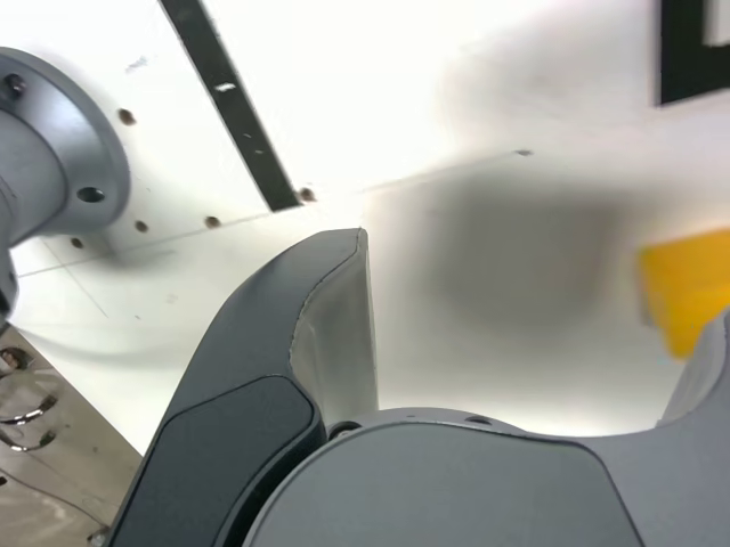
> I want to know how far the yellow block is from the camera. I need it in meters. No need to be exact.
0.19
